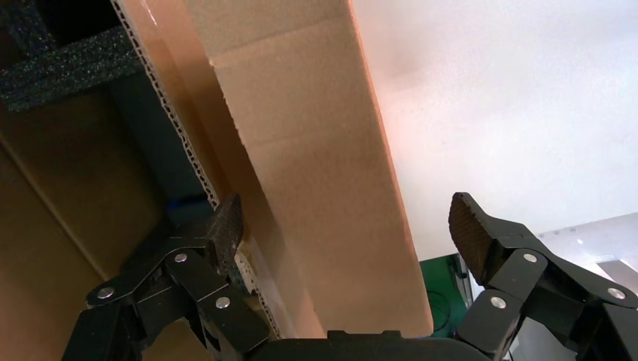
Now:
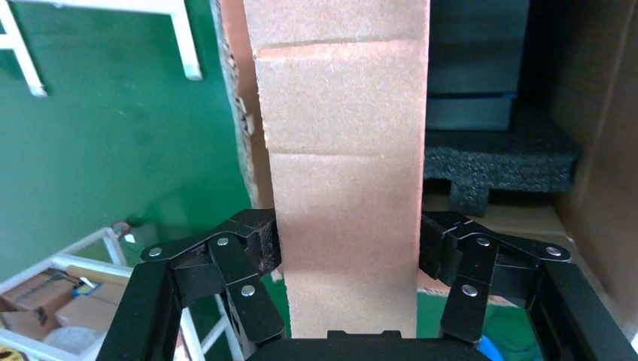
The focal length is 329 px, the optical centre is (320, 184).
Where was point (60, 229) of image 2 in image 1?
out of view
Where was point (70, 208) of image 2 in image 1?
out of view
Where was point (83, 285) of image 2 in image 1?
out of view
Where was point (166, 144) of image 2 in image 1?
hidden
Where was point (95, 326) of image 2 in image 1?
out of view
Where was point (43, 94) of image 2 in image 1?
out of view
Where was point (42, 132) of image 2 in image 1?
out of view
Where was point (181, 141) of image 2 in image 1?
hidden
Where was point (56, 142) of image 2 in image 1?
out of view
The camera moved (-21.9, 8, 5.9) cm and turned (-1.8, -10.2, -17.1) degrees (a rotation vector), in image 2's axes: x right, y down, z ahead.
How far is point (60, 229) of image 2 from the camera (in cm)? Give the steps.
Same point in image 1: out of view, so can't triangulate
Estimated depth ≈ 203.1 cm
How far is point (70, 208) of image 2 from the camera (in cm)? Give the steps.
Same point in image 1: out of view, so can't triangulate
Estimated depth ≈ 189.0 cm
